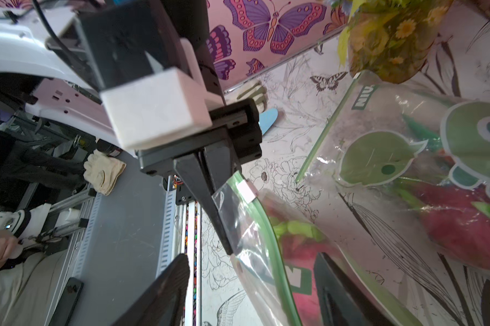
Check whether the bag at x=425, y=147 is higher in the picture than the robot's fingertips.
Yes.
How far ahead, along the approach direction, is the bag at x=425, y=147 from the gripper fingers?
174 mm.
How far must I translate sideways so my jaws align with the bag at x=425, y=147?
Right 240 mm.
